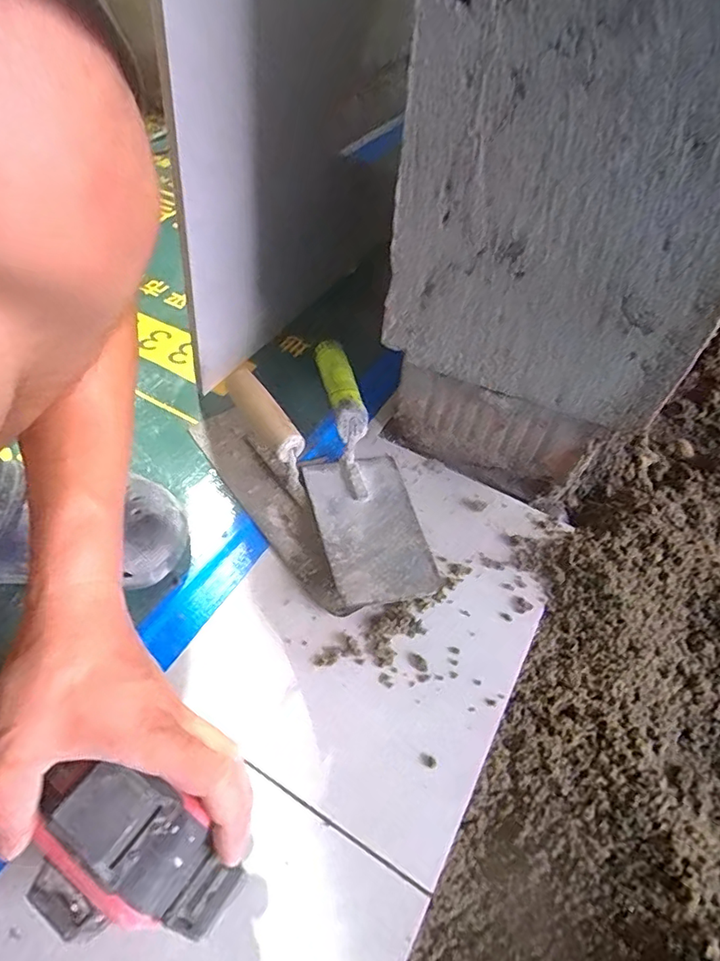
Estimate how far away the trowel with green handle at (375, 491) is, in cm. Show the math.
Edge pixels: (317, 346), (411, 600)
Actual size ≈ 26.1 cm
Apparent size = √((411 - 317)² + (600 - 346)²) = 271 px
Focal length ≈ 520 px
Depth = focal length · actual size / apparent size = 520 · 26.1 / 271 = 50.1 cm
